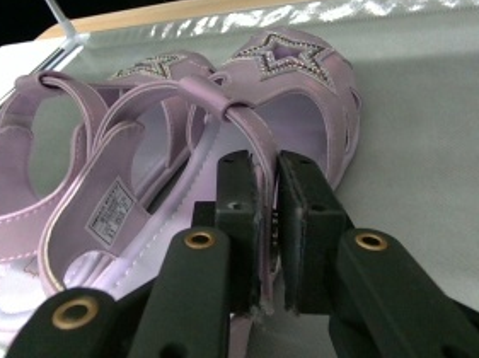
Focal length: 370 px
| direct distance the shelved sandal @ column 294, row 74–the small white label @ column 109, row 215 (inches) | 3 |
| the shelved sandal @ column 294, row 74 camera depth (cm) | 13 |
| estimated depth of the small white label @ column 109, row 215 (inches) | 4 |
